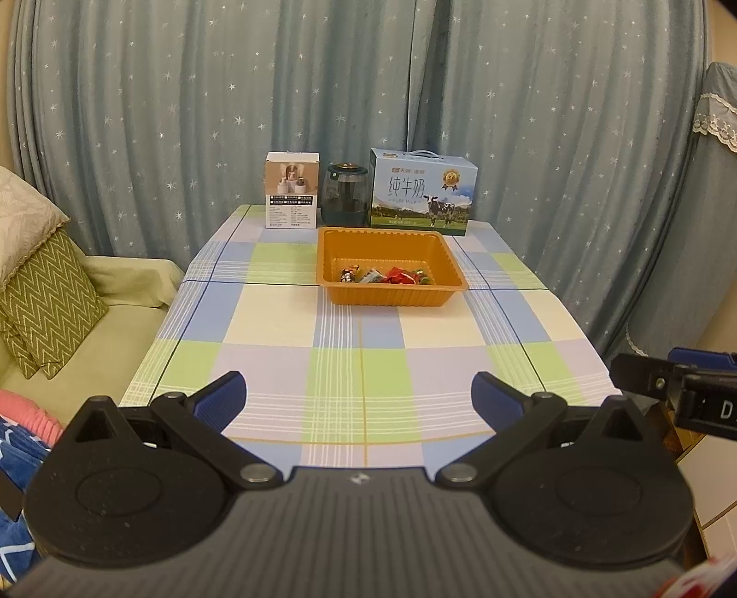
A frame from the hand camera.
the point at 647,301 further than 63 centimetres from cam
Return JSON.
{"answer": true}

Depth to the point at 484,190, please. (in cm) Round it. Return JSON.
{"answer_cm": 105}

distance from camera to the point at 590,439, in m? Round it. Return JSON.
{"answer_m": 0.06}

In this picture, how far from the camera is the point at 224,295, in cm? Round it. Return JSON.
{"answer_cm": 62}

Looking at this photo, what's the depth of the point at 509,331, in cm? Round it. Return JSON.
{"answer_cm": 60}

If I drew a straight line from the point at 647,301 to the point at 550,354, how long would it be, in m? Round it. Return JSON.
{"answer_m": 1.13}

